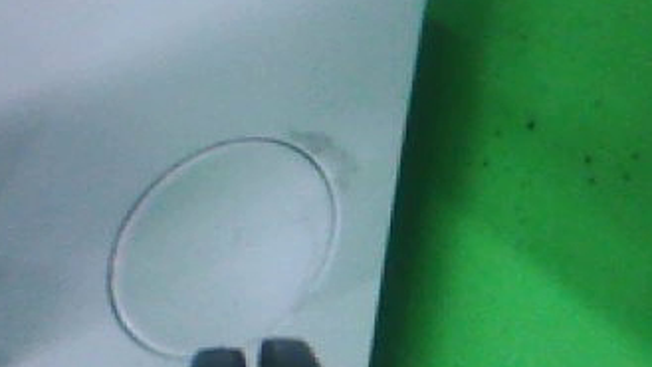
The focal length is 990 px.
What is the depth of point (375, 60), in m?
0.131
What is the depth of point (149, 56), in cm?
11.7
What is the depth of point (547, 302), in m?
0.142
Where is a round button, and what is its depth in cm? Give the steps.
Pixel: (226, 244)
Edge pixels: (132, 338), (313, 157)
Size in the image = sqrt((313 - 132)^2 + (338 - 157)^2) = 256 px
Real size ≈ 3.5 cm
Distance from the camera = focal length * real size / size in the image = 990 * 3.5 / 256 = 13.5 cm
